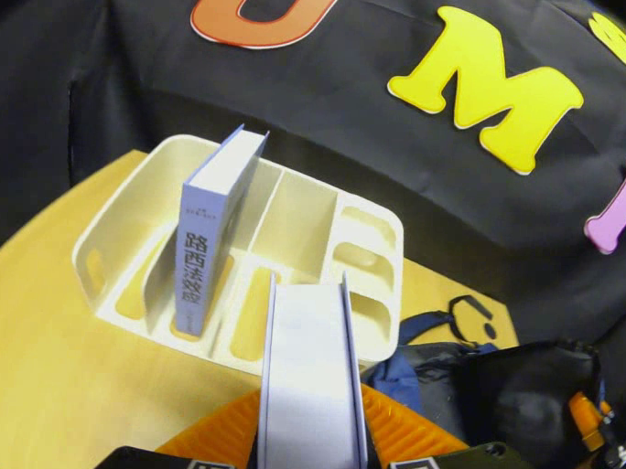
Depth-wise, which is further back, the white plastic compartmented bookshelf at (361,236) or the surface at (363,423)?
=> The white plastic compartmented bookshelf at (361,236)
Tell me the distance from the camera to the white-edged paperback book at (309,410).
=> Approx. 0.094 m
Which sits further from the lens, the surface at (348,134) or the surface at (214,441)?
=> The surface at (348,134)
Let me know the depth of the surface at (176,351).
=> Approx. 0.281 m
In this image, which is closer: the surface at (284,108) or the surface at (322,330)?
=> The surface at (322,330)
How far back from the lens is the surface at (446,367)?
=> Approx. 0.386 m
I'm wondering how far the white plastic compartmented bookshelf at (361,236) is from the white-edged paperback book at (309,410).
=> Approx. 0.289 m
